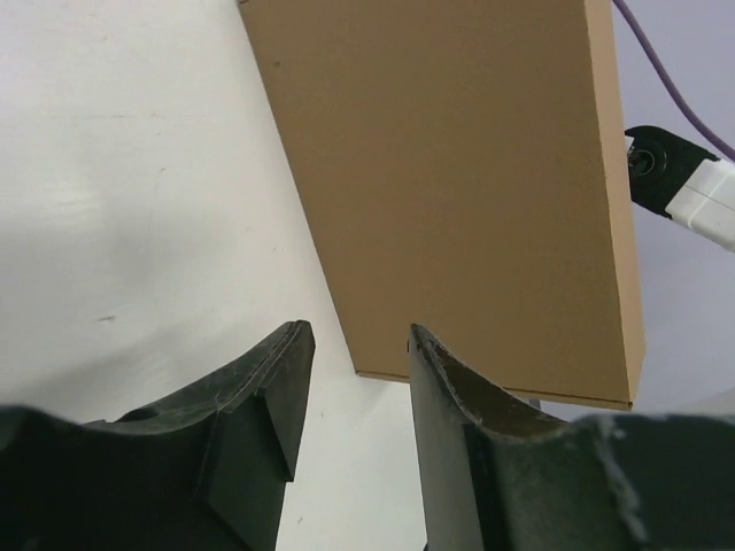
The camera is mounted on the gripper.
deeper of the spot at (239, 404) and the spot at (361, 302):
spot at (361, 302)
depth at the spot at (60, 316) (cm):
16.7
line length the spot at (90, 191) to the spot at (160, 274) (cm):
4.5
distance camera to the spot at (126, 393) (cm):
18.6
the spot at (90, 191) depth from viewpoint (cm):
18.0
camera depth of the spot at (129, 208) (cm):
19.4
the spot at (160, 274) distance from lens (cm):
20.4
